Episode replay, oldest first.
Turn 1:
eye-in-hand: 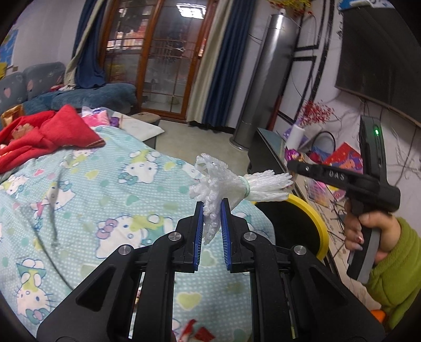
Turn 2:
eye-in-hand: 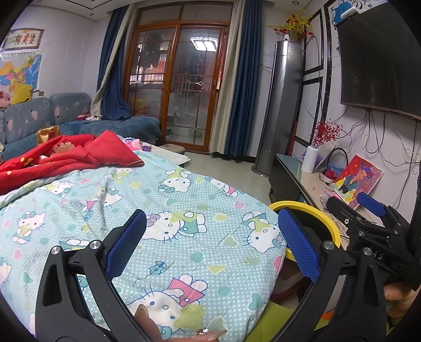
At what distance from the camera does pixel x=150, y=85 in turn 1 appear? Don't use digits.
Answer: two hundred fourteen centimetres
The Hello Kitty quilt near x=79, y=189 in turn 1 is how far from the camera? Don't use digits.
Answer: twenty-four centimetres
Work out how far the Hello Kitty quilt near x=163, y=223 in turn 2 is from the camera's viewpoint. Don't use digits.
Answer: twenty-nine centimetres
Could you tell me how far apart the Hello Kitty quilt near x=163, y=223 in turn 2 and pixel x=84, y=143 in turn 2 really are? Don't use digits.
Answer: forty-eight centimetres
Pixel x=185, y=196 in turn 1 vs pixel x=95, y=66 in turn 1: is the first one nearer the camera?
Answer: yes
